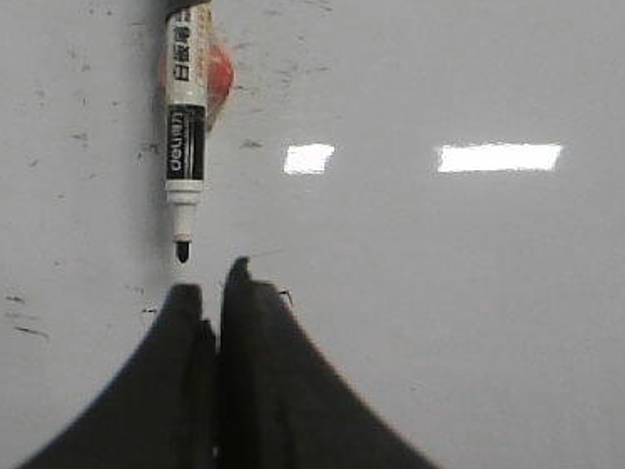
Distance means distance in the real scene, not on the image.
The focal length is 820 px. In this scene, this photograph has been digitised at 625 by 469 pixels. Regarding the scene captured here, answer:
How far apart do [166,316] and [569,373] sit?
0.265 metres

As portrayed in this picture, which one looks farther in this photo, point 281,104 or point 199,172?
point 281,104

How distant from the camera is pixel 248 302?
11.5cm

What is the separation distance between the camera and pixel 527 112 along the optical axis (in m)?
0.344

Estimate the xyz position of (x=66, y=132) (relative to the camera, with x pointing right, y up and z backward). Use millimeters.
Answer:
(-99, 41, -321)

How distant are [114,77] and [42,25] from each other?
3.6 cm

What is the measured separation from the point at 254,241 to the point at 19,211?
9.6 cm

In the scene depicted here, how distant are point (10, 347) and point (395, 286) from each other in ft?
0.516

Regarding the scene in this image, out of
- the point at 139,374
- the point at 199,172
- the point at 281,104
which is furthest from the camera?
the point at 281,104

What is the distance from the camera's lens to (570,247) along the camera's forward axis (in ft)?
1.135

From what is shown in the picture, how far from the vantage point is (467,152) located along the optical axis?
1.122 ft

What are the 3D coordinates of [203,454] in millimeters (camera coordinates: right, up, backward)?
(-12, -23, -90)

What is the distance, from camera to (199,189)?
302mm

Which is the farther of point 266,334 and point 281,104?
point 281,104

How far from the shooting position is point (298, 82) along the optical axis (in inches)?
13.01

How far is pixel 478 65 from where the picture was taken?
0.342m

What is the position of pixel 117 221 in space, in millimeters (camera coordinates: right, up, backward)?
(-78, 5, -325)

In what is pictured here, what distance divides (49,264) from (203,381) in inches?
9.31

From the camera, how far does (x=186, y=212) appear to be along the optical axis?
0.995 feet

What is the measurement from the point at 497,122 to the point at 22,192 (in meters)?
0.195

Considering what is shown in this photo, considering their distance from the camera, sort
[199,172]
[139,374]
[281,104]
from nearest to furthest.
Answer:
[139,374] < [199,172] < [281,104]

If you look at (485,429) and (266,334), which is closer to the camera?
(266,334)

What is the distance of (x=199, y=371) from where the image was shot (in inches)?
4.18
